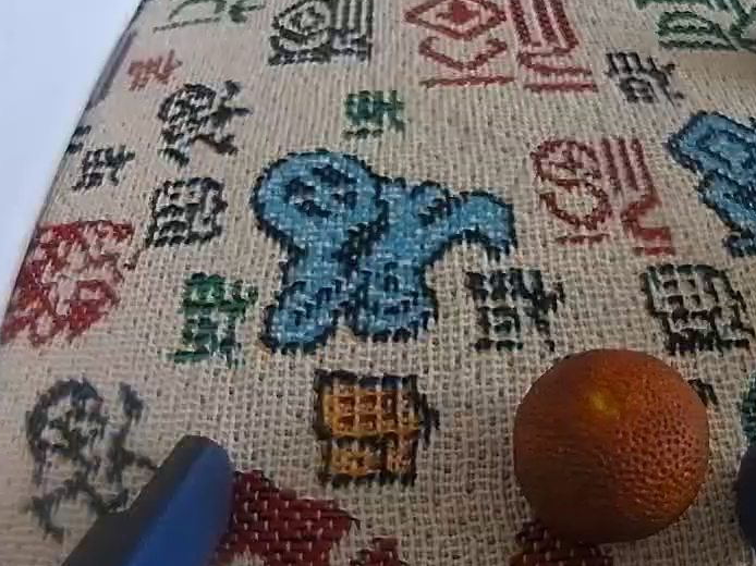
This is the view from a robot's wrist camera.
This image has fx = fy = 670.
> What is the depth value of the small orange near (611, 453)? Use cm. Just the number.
9.2
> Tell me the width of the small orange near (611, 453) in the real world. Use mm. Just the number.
30
